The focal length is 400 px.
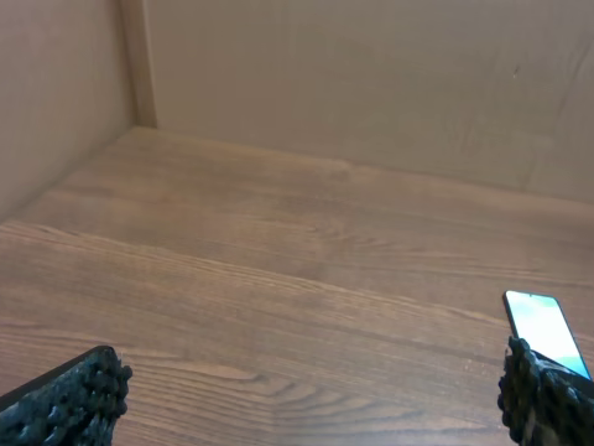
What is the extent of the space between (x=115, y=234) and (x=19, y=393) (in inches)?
23.89

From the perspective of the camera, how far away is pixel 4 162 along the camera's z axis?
65.0cm

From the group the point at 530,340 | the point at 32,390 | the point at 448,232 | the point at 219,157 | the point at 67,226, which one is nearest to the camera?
the point at 32,390

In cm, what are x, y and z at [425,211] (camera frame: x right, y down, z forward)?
(23.8, -2.2, 73.4)

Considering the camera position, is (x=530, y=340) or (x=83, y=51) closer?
(x=530, y=340)

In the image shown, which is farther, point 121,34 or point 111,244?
point 121,34

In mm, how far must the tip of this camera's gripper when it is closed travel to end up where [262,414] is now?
365

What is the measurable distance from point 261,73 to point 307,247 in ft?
1.279

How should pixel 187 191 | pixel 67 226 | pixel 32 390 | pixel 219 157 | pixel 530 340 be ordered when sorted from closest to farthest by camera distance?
pixel 32 390, pixel 530 340, pixel 67 226, pixel 187 191, pixel 219 157

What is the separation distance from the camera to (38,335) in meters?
0.481

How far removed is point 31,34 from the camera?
0.659 meters

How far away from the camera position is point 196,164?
0.821 meters

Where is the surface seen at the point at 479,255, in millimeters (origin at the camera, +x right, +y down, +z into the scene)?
(298, 53, 640)

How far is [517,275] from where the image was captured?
1.991 ft

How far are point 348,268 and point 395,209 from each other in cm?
19.0

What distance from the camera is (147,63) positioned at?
33.96 inches

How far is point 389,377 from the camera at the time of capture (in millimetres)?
458

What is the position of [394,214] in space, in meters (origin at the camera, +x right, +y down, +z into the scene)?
(0.176, -0.015, 0.720)

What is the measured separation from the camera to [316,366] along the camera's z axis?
46.6 centimetres

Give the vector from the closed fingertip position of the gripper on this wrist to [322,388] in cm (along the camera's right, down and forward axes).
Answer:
(2.5, 15.0, 35.0)

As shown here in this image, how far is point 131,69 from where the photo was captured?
885mm

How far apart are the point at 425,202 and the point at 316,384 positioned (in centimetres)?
44.1

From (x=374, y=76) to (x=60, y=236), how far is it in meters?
0.605

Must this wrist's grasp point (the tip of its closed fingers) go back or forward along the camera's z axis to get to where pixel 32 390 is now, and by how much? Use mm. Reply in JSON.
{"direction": "back", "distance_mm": 23}

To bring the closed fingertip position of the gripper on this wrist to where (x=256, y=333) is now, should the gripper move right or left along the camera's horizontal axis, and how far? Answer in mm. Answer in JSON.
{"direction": "left", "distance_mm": 53}

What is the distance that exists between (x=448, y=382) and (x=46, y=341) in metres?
0.468

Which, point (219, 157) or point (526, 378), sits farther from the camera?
point (219, 157)
